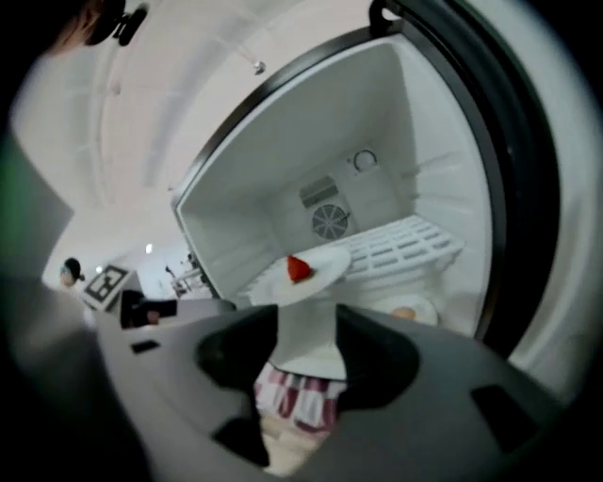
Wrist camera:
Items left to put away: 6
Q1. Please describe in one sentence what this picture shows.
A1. The picture shows a wrist-mounted view of a dark gripper in front of an open refrigerator with a white interior, where a small red item rests on a white plate near a slatted shelf.

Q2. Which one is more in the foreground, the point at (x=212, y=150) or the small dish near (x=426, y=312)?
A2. The point at (x=212, y=150).

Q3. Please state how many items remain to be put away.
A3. 6 items

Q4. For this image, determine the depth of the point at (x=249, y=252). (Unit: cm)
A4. ~32 centimeters.

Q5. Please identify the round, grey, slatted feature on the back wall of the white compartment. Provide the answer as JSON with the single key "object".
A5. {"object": "fan grille"}

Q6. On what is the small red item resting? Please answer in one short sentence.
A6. The small red item is resting on a white plate.

